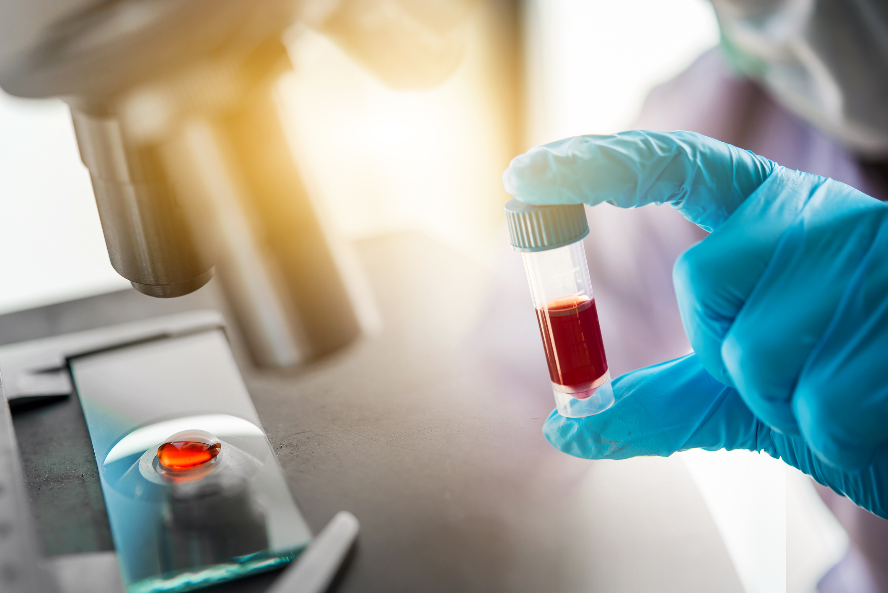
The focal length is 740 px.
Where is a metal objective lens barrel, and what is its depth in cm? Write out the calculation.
Location: (139, 211)
Edge pixels: (73, 107), (182, 294)
Size in the image = √((182 - 73)² + (294 - 107)²) = 216 px
Real size ≈ 3.9 cm
Depth = focal length · real size / size in the image = 740 · 3.9 / 216 = 13.4 cm
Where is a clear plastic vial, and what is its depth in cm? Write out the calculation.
Location: (564, 302)
Edge pixels: (541, 206), (591, 414)
Size in the image = √((591 - 541)² + (414 - 206)²) = 214 px
Real size ≈ 4.8 cm
Depth = focal length · real size / size in the image = 740 · 4.8 / 214 = 16.6 cm
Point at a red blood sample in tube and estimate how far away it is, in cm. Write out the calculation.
Location: (573, 343)
Edge pixels: (564, 297), (583, 396)
Size in the image = √((583 - 564)² + (396 - 297)²) = 101 px
Real size ≈ 2.3 cm
Depth = focal length · real size / size in the image = 740 · 2.3 / 101 = 16.9 cm
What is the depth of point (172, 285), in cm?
14.0
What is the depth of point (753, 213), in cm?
16.5
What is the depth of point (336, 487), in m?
0.146
